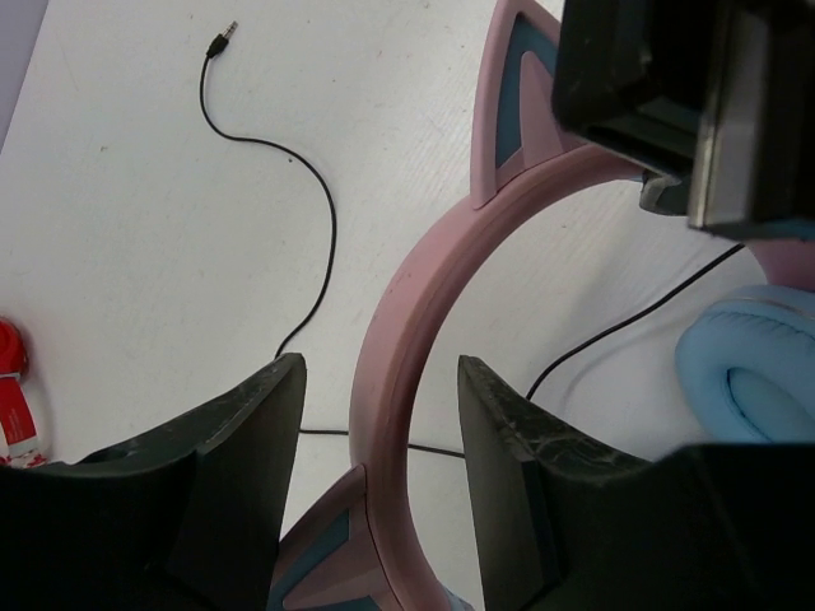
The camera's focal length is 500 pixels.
How far left or right should I steer the arm to line up with the cat ear at (516, 133), in centimeters?
Measured sideways from the fingers, the position of the cat ear at (516, 133) is 3.4 cm to the right.

How far does the arm still need to advance before the fingertips are even with the cat ear at (516, 133), in centimeters?
Projected onto the approach axis, the distance from the fingertips to the cat ear at (516, 133) comes to 2.9 cm.

How far away along the pointing direction is the ear cup at (745, 357) from the gripper fingertips, in centimeters?
The approach depth from the fingertips to the ear cup at (745, 357) is about 1.0 cm.

Is the headphones at (352, 554) inside 8 cm of the manipulator's finger tips? Answer yes or no.
yes

